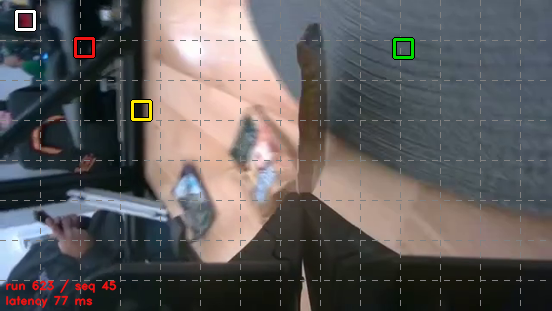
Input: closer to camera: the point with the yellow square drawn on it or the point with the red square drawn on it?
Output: That would be the point with the yellow square drawn on it.
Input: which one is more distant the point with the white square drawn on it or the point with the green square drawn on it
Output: The point with the white square drawn on it is the farther one.
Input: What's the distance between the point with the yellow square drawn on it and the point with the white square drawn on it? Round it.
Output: About 3.43 metres.
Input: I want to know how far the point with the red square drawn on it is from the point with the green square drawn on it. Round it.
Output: approx 0.71 metres
